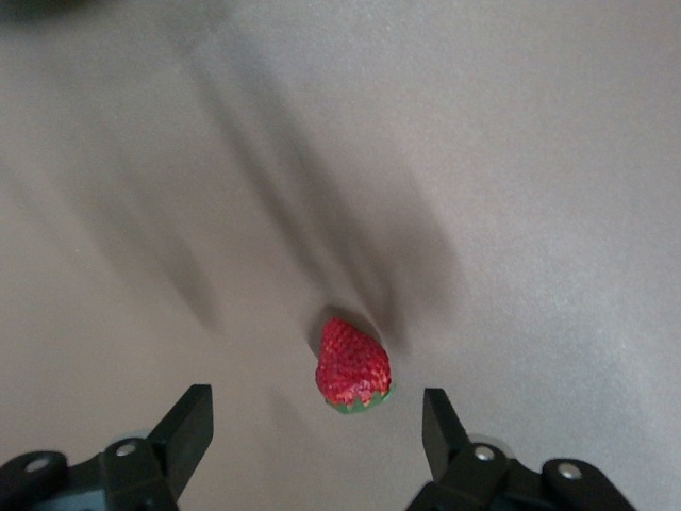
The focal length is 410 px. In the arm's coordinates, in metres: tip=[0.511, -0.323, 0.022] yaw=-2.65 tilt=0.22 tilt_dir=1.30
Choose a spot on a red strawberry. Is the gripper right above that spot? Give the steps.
Red strawberry: at (353, 367)
Spot straight below the gripper: (330, 380)
Error right in the image: about 0.014 m
Error up in the image: about 0.020 m
Image right, in the arm's axes = (cos(yaw), sin(yaw)) = (cos(-2.65), sin(-2.65)) = (-0.882, -0.472)
Image up, in the arm's axes = (-sin(yaw), cos(yaw)) = (0.472, -0.882)
Move = error right * image right + error up * image up = 0.014 * (-0.882, -0.472) + 0.020 * (0.472, -0.882) = (-0.003, -0.024) m
Goal = tip + move = (0.511, -0.323) + (-0.003, -0.024) = (0.508, -0.347) m
Distance to move = sqrt((-0.003)^2 + (-0.024)^2) = 0.024 m
Lined up (within 0.02 m)? 0.024 >= 0.02, so no
